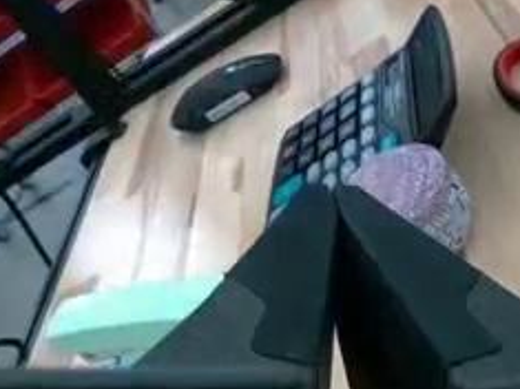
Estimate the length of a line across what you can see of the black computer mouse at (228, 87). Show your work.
Actual span ≈ 10.9 cm
Endpoints: (171, 125), (277, 57)
Apparent span = √((277 - 171)² + (125 - 57)²) = 126 px
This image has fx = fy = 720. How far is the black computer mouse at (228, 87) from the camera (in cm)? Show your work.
Depth = focal length × actual span / apparent span = 720 × 10.9 / 126 = 62.3 cm
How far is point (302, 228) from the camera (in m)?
0.088
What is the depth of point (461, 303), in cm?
6.8
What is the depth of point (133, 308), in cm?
36.6
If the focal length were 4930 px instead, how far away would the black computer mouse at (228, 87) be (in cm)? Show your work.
Depth = focal length × actual span / apparent span = 4930 × 10.9 / 126 = 426.5 cm
